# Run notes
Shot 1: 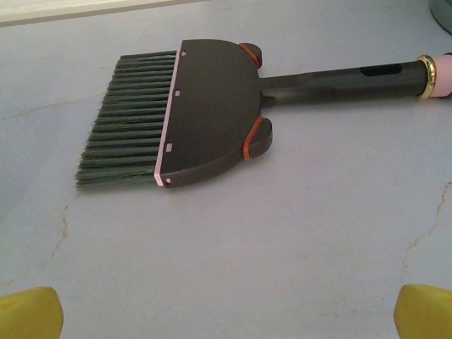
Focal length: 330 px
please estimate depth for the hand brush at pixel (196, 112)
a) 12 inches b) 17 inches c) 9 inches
c) 9 inches

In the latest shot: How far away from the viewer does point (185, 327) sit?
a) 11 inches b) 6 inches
b) 6 inches

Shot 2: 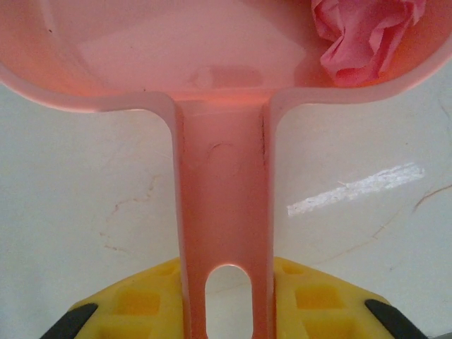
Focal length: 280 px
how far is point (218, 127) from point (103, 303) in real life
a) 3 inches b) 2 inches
b) 2 inches

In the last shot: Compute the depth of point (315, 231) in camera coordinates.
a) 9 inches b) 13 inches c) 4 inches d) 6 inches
c) 4 inches

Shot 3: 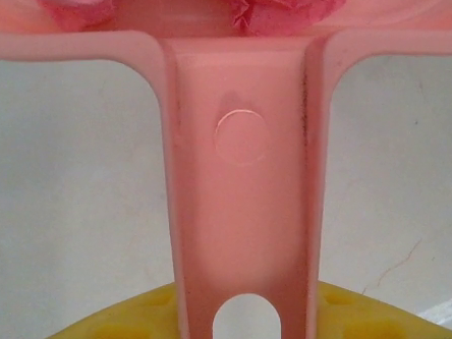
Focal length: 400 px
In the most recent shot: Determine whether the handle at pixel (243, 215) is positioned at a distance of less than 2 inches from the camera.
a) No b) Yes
a) No

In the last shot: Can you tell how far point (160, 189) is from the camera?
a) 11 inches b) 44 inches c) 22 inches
a) 11 inches

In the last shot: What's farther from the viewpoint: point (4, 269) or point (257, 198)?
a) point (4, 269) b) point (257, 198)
a) point (4, 269)

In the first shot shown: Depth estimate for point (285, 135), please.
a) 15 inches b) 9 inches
b) 9 inches

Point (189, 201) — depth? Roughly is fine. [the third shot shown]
3 inches

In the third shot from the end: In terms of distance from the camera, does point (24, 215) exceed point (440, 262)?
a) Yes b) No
a) Yes

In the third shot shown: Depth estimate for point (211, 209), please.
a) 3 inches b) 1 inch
a) 3 inches

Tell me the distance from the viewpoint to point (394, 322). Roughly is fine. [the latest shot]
3 inches

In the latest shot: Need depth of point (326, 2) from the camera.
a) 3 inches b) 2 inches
a) 3 inches

